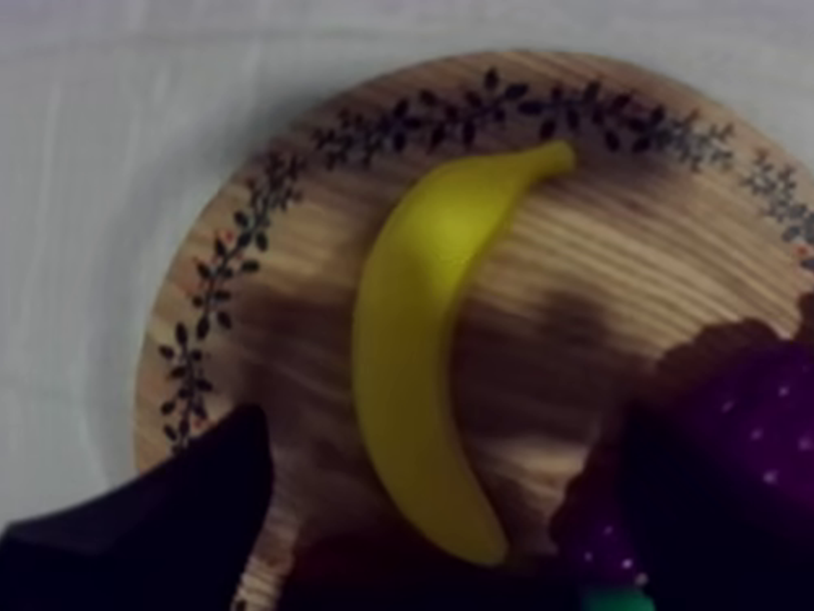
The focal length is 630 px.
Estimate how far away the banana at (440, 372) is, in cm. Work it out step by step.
Actual size ≈ 12.5 cm
Endpoints: (414, 526), (477, 156)
Size in pixels = √((477 - 414)² + (526 - 156)²) = 375 px
Depth = focal length × actual size / size in pixels = 630 × 12.5 / 375 = 21.0 cm
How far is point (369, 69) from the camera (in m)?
0.23
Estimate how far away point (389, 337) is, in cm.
19.4
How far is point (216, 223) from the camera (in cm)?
22.1
